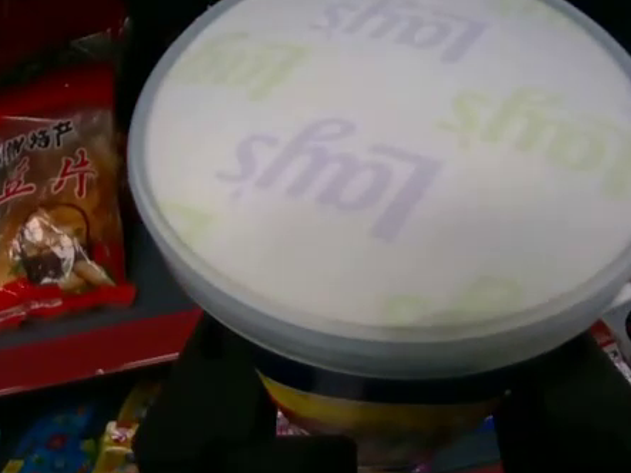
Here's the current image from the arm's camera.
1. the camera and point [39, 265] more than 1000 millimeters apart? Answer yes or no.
No.
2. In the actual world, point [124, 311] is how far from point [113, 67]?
Roughly 278 millimeters.
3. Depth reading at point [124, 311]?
Roughly 394 millimeters.
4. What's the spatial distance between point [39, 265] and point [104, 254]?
Roughly 55 millimeters.
